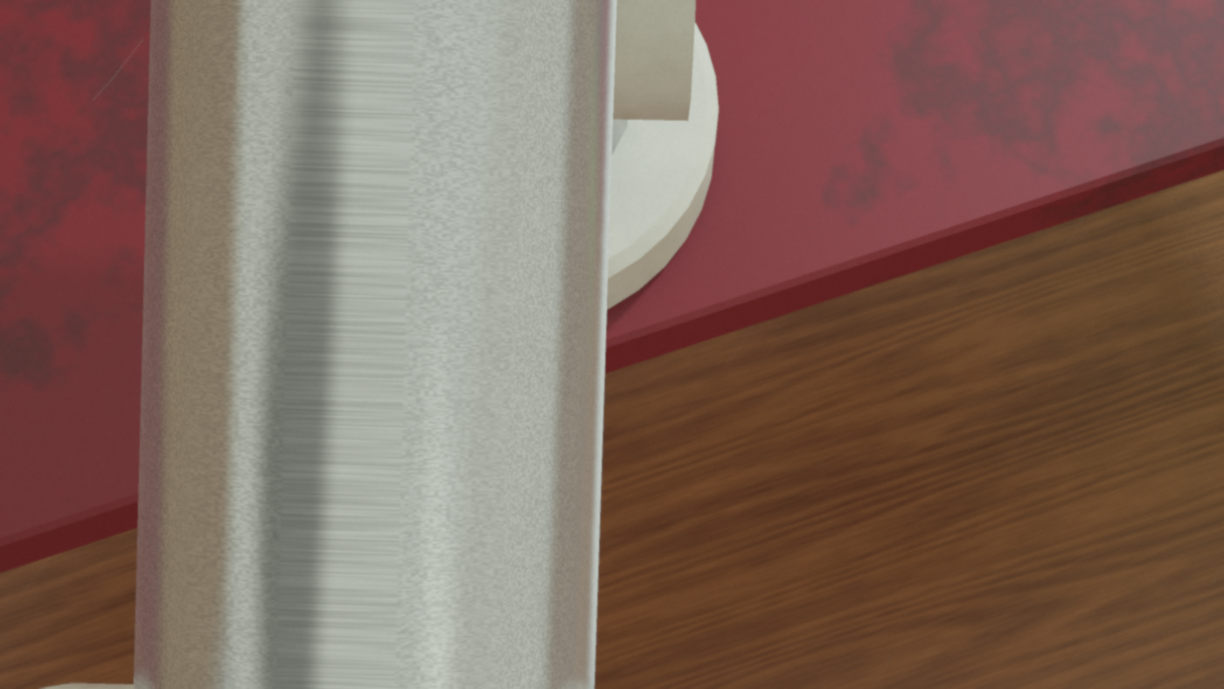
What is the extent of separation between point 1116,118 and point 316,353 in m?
0.427

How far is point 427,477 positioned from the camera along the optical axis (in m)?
0.304

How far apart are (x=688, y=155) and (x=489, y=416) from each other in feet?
1.062

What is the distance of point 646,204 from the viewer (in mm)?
616

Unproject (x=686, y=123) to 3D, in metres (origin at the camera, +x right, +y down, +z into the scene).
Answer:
(0.024, -0.070, 0.625)

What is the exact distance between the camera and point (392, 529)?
11.92 inches

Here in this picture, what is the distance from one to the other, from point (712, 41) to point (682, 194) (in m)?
0.080

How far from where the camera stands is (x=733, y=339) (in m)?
1.520

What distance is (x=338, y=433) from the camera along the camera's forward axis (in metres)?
0.302

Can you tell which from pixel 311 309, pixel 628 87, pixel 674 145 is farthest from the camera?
pixel 674 145

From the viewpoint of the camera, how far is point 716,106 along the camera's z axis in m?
0.631

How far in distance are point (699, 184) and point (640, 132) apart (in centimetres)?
2.5

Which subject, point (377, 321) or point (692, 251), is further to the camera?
point (692, 251)

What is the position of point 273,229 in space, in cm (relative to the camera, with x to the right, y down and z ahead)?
(-5.2, -1.8, 30.2)

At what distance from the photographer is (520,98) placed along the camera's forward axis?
1.013 ft

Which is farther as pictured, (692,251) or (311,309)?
(692,251)

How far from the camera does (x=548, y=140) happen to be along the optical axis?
0.314 m

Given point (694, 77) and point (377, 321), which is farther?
point (694, 77)

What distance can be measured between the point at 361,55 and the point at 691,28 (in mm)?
200

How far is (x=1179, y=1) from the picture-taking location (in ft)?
2.225

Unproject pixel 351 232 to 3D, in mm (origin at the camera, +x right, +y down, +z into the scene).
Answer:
(-40, -17, 301)

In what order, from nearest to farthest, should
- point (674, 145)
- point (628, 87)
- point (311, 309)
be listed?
point (311, 309) < point (628, 87) < point (674, 145)

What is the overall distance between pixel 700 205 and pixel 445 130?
1.131 feet
